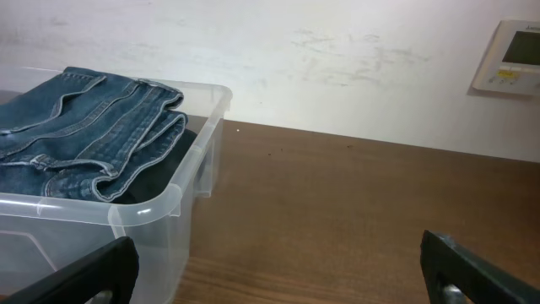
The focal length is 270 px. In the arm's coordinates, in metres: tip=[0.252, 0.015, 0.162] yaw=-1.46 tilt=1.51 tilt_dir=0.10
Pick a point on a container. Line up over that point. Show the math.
Container: at (55, 229)
Where the gripper would land: below the picture
Error right in the picture ≈ -0.136 m
Error up in the picture ≈ 0.068 m
Picture right, in the arm's axes = (cos(yaw), sin(yaw)) = (cos(-1.46), sin(-1.46)) = (0.111, -0.994)
Picture up, in the arm's axes = (-sin(yaw), cos(yaw)) = (0.994, 0.111)
Move = error right × picture right + error up × picture up = -0.136 × (0.111, -0.994) + 0.068 × (0.994, 0.111) = (0.052, 0.143) m
Target = tip + move = (0.252, 0.015) + (0.052, 0.143) = (0.304, 0.158) m
Length of the move = √(0.052² + 0.143²) = 0.152 m
Already lined up (within 0.02 m)? 0.152 ≥ 0.02, so no
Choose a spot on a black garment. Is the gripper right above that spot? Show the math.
Black garment: at (148, 184)
Where the gripper would land: below the picture
Error right in the picture ≈ -0.103 m
Error up in the picture ≈ 0.141 m
Picture right, in the arm's axes = (cos(yaw), sin(yaw)) = (cos(-1.46), sin(-1.46)) = (0.111, -0.994)
Picture up, in the arm's axes = (-sin(yaw), cos(yaw)) = (0.994, 0.111)
Move = error right × picture right + error up × picture up = -0.103 × (0.111, -0.994) + 0.141 × (0.994, 0.111) = (0.129, 0.118) m
Target = tip + move = (0.252, 0.015) + (0.129, 0.118) = (0.381, 0.133) m
Length of the move = √(0.129² + 0.118²) = 0.175 m
Lined up (within 0.02 m)? 0.175 ≥ 0.02, so no
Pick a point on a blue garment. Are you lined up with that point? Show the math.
Blue garment: at (104, 130)
Where the gripper would land: below the picture
Error right in the picture ≈ -0.160 m
Error up in the picture ≈ 0.183 m
Picture right, in the arm's axes = (cos(yaw), sin(yaw)) = (cos(-1.46), sin(-1.46)) = (0.111, -0.994)
Picture up, in the arm's axes = (-sin(yaw), cos(yaw)) = (0.994, 0.111)
Move = error right × picture right + error up × picture up = -0.160 × (0.111, -0.994) + 0.183 × (0.994, 0.111) = (0.164, 0.179) m
Target = tip + move = (0.252, 0.015) + (0.164, 0.179) = (0.416, 0.194) m
Length of the move = √(0.164² + 0.179²) = 0.243 m
Lined up (within 0.02 m)? 0.243 ≥ 0.02, so no
